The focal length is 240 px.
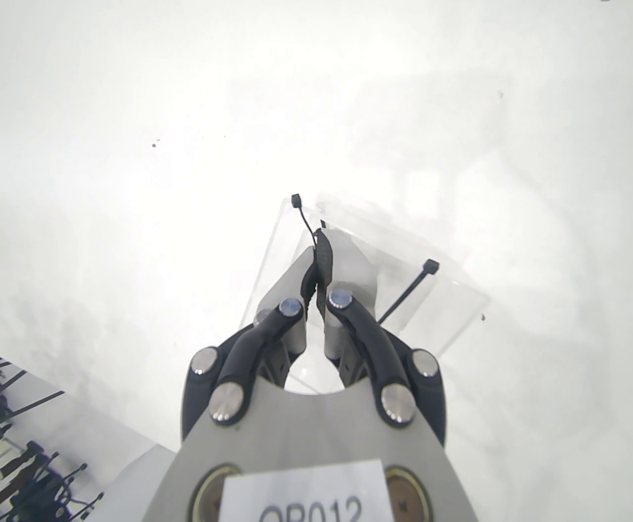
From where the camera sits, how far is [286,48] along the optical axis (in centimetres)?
11.3

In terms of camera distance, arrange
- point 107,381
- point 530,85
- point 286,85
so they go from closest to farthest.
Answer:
point 530,85, point 286,85, point 107,381

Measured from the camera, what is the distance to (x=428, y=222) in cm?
12.0

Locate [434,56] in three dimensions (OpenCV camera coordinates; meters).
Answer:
(0.050, -0.084, 0.098)

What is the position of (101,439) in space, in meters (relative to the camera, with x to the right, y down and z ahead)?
(-2.222, 1.936, 2.183)

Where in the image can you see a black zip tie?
(296,200)

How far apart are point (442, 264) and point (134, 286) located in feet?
0.85

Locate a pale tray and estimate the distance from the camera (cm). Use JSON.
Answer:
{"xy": [113, 436], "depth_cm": 207.3}

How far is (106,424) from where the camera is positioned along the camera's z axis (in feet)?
6.63

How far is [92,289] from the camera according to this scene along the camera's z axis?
9.06 inches

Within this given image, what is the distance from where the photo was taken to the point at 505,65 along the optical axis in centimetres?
9.2

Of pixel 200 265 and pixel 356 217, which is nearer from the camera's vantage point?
pixel 356 217

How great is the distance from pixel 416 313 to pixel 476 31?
13.7 centimetres

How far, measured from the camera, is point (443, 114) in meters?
0.10

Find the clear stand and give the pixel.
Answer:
(445, 315)

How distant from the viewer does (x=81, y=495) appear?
9.689 ft

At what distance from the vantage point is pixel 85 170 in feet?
0.59

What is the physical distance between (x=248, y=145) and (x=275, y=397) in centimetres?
13.1

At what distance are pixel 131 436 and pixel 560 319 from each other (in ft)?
10.10

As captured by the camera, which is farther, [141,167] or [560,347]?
[141,167]
